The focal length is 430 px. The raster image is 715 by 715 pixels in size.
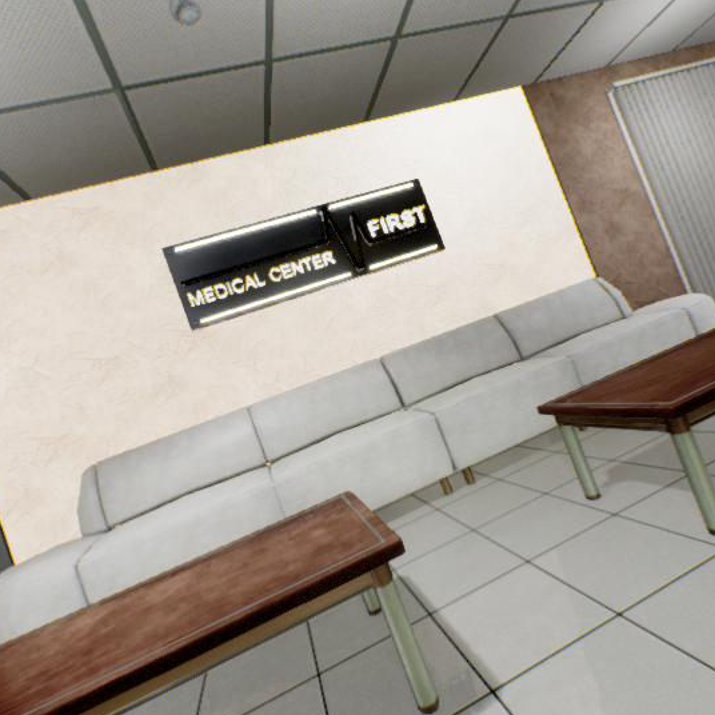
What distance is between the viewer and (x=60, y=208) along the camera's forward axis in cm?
350

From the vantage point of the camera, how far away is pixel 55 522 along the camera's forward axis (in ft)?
10.6

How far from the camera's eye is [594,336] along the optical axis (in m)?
3.62

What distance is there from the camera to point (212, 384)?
3.61 m

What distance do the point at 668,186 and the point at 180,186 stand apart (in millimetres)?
5142

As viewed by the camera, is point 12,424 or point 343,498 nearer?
point 343,498

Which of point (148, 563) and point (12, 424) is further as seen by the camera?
point (12, 424)

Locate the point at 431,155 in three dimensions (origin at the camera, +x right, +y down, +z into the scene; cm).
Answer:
(74, -203, 432)

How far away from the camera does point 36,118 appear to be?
2.69 m

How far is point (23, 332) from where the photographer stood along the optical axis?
3335 mm

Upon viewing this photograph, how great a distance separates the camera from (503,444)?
10.3ft

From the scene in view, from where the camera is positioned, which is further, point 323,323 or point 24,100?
point 323,323

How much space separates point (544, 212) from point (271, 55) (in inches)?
121

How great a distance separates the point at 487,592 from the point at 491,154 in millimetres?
4184

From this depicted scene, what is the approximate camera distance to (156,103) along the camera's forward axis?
2951 mm

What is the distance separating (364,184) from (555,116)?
7.68 feet

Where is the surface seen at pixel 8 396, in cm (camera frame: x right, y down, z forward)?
(-271, 31, 326)

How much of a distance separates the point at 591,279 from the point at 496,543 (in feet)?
10.8

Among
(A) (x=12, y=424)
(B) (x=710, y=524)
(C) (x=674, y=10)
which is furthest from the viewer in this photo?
(C) (x=674, y=10)

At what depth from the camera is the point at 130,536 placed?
8.42ft

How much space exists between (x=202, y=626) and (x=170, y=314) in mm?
2883

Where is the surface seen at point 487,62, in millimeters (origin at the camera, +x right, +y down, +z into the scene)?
(1188, -2704, 3956)

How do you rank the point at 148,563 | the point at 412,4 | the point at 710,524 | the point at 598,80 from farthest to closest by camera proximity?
the point at 598,80, the point at 412,4, the point at 148,563, the point at 710,524
